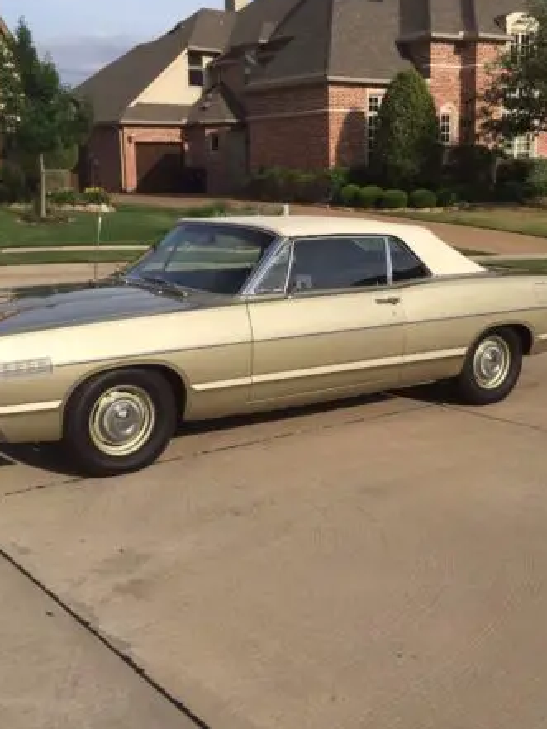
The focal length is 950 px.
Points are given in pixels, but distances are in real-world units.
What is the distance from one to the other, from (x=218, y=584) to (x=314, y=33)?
3287 centimetres

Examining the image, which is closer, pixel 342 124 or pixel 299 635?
pixel 299 635

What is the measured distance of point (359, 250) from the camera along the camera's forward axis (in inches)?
245

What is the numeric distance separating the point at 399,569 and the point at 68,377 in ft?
6.30

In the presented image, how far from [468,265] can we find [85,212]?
22763mm

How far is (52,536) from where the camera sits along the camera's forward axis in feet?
14.1

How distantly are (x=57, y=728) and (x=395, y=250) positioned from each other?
4.28m

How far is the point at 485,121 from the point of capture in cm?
3091

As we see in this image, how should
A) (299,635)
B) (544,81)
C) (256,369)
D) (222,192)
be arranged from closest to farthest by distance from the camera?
(299,635) → (256,369) → (544,81) → (222,192)

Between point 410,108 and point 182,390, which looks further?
point 410,108

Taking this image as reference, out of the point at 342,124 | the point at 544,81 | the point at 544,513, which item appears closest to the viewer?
the point at 544,513

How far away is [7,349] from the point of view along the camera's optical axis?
4.64 meters

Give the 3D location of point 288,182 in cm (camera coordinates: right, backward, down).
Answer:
(52, -3266, -630)

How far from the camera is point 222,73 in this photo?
136 feet

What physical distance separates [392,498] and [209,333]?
1.36 metres

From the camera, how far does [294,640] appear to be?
342 centimetres

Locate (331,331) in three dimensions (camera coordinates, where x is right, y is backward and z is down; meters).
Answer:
(0.35, -5.78, -0.20)

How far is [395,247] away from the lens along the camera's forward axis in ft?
21.1

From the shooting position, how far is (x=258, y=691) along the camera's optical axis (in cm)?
309

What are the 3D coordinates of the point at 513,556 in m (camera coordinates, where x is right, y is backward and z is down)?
(1.04, -4.14, 0.83)

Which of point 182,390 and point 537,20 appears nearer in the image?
point 182,390

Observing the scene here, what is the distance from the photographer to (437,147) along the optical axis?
30924mm

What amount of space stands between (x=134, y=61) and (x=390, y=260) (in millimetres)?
40583
